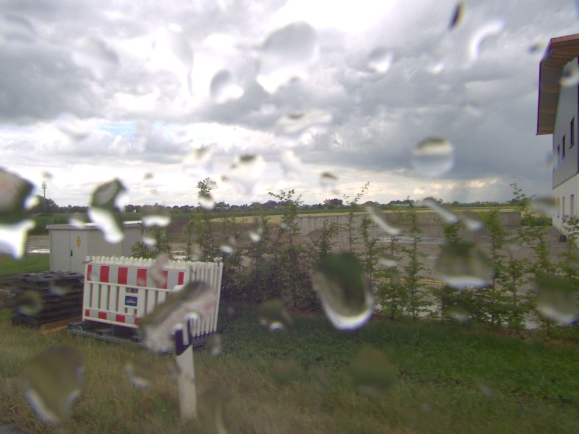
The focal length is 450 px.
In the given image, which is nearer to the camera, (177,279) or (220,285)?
(177,279)

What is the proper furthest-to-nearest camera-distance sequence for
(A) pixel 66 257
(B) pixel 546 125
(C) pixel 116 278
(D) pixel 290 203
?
(B) pixel 546 125, (A) pixel 66 257, (D) pixel 290 203, (C) pixel 116 278

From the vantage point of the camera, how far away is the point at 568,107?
2471cm

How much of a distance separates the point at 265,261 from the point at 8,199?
1408 cm

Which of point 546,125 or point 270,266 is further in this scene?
point 546,125

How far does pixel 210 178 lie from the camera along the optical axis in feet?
27.9

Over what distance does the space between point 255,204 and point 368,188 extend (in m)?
2.21

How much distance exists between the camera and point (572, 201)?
23.0 meters

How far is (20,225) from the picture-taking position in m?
43.8

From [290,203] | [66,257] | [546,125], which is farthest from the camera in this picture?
[546,125]

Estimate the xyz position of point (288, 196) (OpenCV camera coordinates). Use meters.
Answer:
(-0.03, -0.33, 7.58)

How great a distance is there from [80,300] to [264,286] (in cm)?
323

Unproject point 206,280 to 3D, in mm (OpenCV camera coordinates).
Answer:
(-1236, 910, 6519)

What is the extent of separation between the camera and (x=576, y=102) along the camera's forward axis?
69.0ft

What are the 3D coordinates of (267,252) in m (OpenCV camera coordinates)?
(-0.41, 0.62, 8.01)

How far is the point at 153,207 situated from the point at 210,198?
1.44 metres

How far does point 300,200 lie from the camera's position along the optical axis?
25.0ft

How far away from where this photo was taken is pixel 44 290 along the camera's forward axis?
7149 mm

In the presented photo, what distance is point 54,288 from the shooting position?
286 inches

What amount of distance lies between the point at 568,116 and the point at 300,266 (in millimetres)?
23022

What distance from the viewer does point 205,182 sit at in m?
8.49

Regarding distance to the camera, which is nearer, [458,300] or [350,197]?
[458,300]

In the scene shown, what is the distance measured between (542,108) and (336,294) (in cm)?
3545
